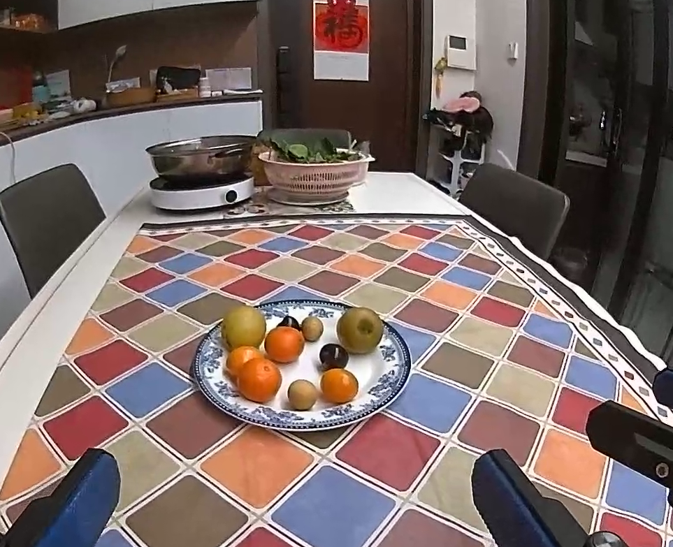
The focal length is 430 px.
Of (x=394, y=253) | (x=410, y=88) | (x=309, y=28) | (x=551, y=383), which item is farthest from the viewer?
(x=410, y=88)

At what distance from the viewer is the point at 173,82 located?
6.403ft

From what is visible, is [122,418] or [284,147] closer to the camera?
[122,418]

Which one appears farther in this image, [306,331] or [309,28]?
[309,28]

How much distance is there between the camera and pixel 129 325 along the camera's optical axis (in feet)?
1.59

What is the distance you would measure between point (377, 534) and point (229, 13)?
2.37m

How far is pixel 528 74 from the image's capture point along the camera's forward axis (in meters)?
1.77

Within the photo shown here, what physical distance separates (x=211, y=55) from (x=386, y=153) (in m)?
1.20

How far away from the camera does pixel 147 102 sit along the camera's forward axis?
190.0cm

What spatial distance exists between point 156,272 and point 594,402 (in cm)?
61.8

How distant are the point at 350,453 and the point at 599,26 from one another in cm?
282.3

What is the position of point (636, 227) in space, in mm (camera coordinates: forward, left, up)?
(1325, -1124, 212)

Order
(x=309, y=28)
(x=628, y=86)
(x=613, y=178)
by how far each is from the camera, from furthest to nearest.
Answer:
(x=309, y=28)
(x=613, y=178)
(x=628, y=86)

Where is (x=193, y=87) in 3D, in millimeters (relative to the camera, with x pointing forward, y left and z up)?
(1988, 702, 979)

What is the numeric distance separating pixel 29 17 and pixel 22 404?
2.13 m

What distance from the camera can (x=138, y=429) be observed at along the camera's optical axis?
0.33 meters

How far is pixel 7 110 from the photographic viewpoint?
1321 mm

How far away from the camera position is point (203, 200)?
880 millimetres

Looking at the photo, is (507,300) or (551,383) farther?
(507,300)

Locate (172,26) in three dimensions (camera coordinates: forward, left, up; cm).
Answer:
(189.3, 81.7, 134.6)

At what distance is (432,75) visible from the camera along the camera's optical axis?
228.3 cm

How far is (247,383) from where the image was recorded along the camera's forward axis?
36.0cm

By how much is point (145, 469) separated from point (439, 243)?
0.63 metres
